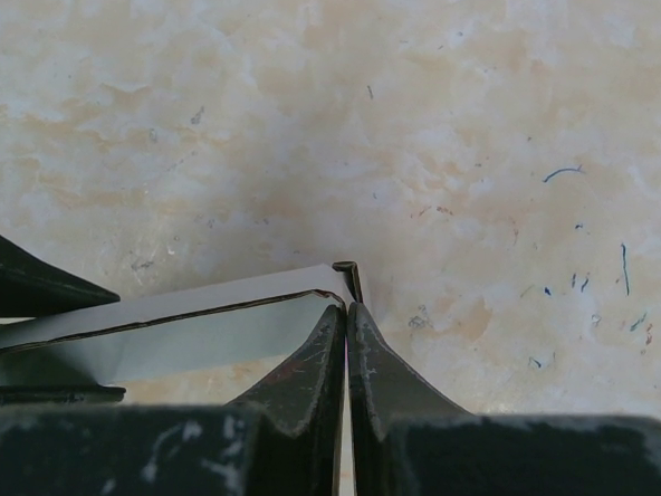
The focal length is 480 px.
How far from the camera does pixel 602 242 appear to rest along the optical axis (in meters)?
0.224

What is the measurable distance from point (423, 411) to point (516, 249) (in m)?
0.175

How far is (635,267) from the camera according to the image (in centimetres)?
22.0

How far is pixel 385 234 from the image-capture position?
0.237 metres

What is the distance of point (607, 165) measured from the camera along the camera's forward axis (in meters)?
0.228

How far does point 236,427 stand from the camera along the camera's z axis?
0.110 ft

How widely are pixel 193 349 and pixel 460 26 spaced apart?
206 millimetres

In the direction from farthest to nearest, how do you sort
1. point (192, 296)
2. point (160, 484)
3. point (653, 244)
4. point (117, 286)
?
point (117, 286), point (653, 244), point (192, 296), point (160, 484)

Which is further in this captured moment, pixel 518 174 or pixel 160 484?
pixel 518 174

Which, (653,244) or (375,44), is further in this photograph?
(375,44)

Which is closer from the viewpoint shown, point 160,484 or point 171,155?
point 160,484

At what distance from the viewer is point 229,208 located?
0.814ft

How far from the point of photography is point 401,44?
250 mm

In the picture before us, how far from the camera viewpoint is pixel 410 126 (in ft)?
0.797

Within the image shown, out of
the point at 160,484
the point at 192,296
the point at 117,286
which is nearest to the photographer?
the point at 160,484

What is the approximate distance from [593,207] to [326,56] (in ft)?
0.509

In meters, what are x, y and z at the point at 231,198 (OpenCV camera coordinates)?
(-0.050, -0.025, 0.249)

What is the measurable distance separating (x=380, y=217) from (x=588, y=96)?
122mm

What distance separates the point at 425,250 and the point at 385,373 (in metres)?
0.149

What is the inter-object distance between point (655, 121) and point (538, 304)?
11.0 cm

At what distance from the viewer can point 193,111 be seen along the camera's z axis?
258 mm

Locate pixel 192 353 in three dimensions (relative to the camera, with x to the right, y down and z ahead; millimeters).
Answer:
(-45, 35, 163)

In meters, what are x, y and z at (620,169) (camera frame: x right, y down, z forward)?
(0.143, -0.039, 0.227)
